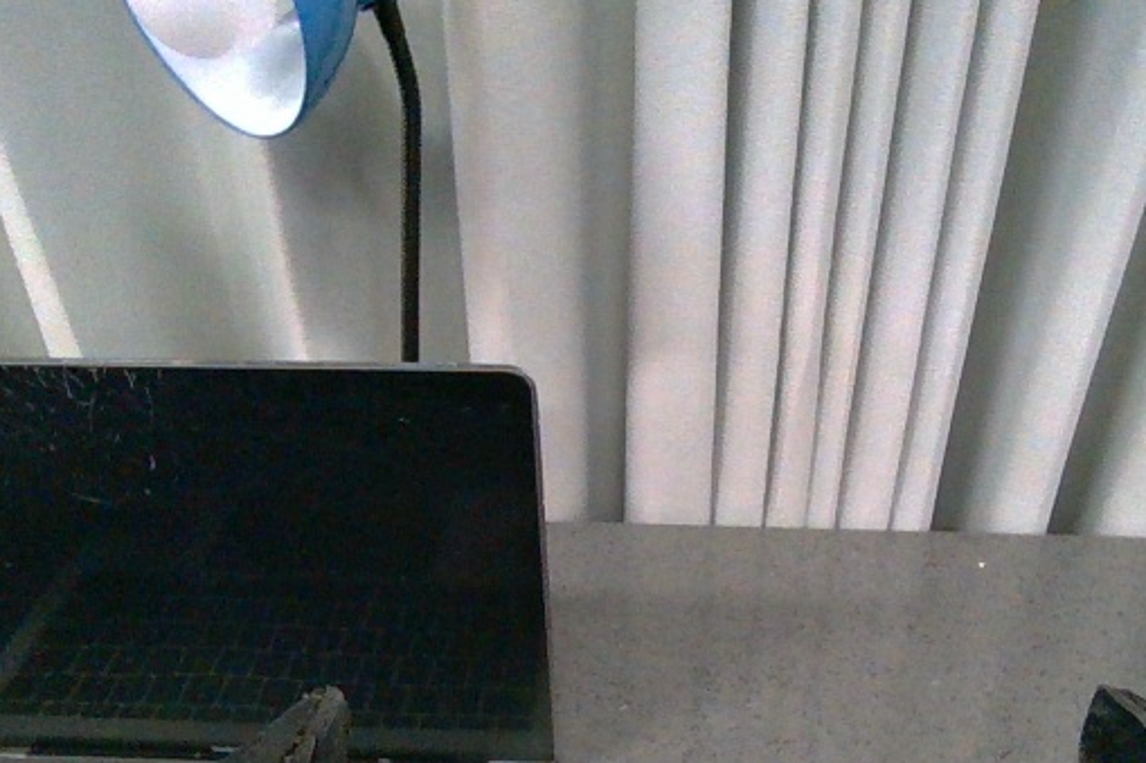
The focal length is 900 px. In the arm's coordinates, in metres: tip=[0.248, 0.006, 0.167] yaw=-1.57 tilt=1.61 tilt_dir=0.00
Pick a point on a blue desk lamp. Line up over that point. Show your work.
Blue desk lamp: pixel (269, 34)
Where the gripper would land: below the picture
Offset right in the picture ≈ -0.152 m
Offset up in the picture ≈ 0.329 m
Picture right, in the arm's axes = (cos(yaw), sin(yaw)) = (cos(-1.57), sin(-1.57)) = (0.001, -1.000)
Picture up, in the arm's axes = (-sin(yaw), cos(yaw)) = (1.000, 0.001)
Move = offset right × picture right + offset up × picture up = -0.152 × (0.001, -1.000) + 0.329 × (1.000, 0.001) = (0.329, 0.152) m
Target = tip + move = (0.248, 0.006) + (0.329, 0.152) = (0.577, 0.158) m
Distance to move = √(0.329² + 0.152²) = 0.362 m
Lined up before the move (within 0.02 m)? 0.362 ≥ 0.02, so no
